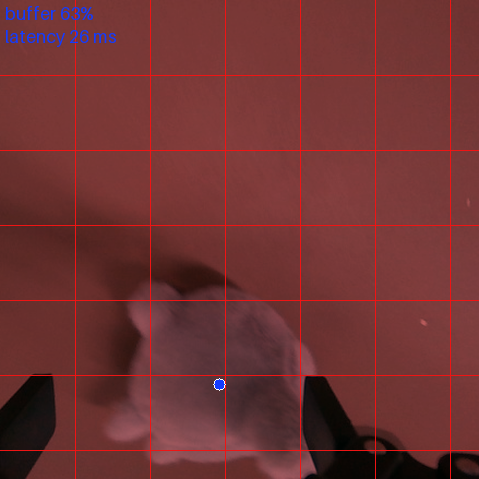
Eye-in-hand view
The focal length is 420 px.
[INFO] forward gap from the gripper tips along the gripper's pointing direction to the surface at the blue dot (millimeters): 28
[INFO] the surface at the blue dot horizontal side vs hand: right
